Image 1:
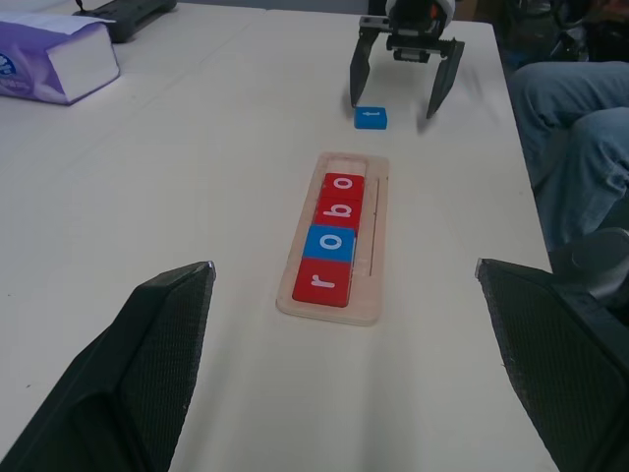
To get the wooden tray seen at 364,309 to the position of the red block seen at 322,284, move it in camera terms 0.021 metres left, 0.012 metres up and 0.007 metres forward.
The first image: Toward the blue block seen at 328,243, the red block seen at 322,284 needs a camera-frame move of 0.004 metres right, 0.021 metres up and 0.019 metres forward.
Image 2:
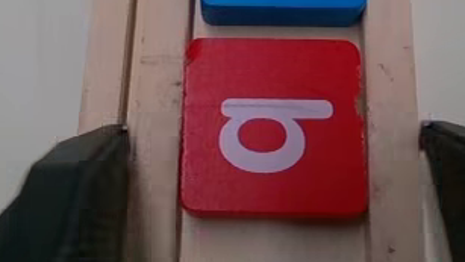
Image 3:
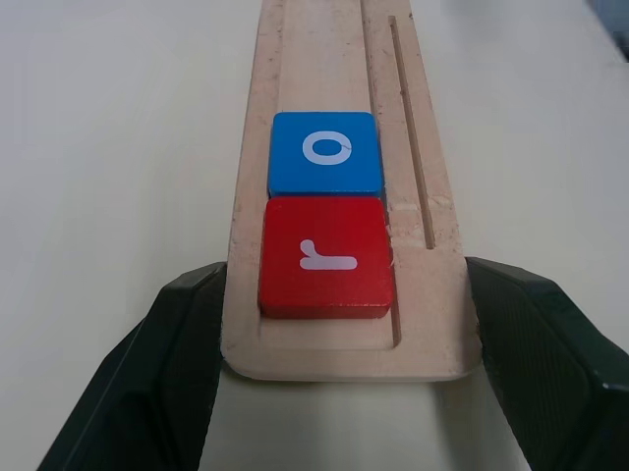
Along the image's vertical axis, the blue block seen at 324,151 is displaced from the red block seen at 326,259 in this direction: up.
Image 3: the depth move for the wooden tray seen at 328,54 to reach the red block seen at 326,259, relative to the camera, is closer
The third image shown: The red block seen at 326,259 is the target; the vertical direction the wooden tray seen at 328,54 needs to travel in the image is down.
